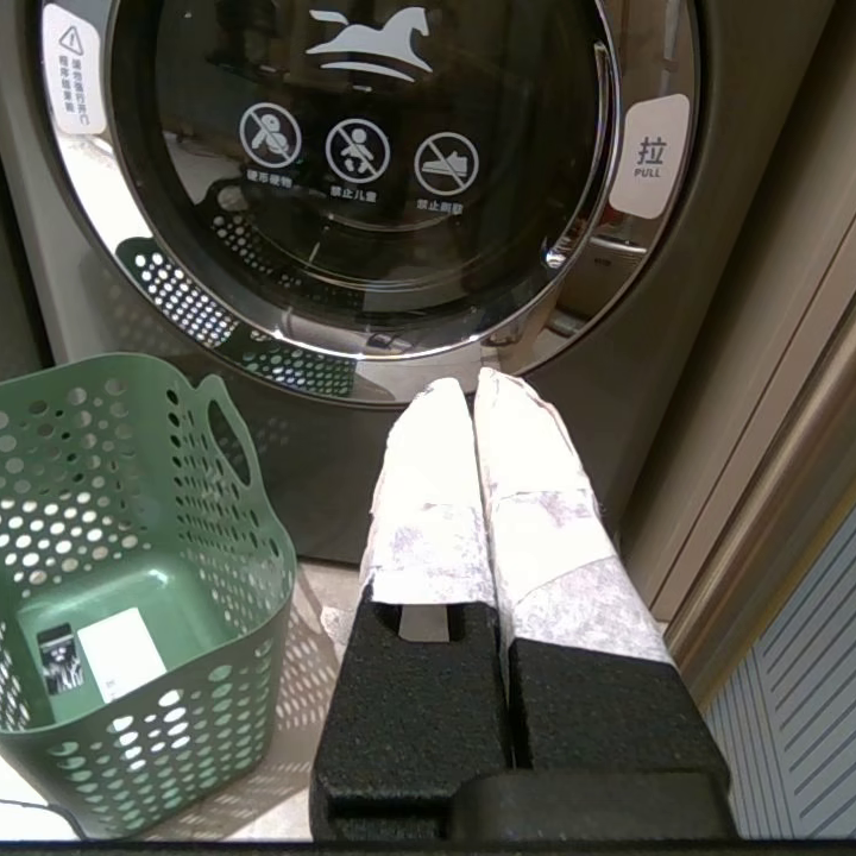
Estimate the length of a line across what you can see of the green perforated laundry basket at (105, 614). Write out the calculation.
True size: about 44.9 cm
Edges: (15, 378), (179, 809)
Size in pixels = sqrt((179 - 15)^2 + (809 - 378)^2) = 461 px
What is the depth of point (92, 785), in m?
0.605
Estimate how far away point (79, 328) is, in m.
0.824
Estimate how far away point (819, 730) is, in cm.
37.3
